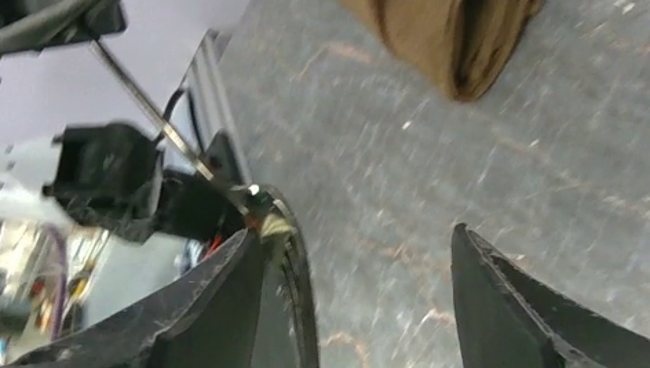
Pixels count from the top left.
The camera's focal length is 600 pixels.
Prompt: Figure out whether point 244,276 or point 601,210 is nearer the camera. Return JSON.
Response: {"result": "point 244,276"}

Prompt: farther from camera: point 628,149 than point 83,353? Return JSON.
Response: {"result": true}

Prompt: Depth-wise, which is further back, point 566,186 or point 434,90? Return JSON.
Response: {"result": "point 434,90"}

Prompt: How far is point 285,171 from where the picture was taken in mm? Return JSON.
Response: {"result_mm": 505}

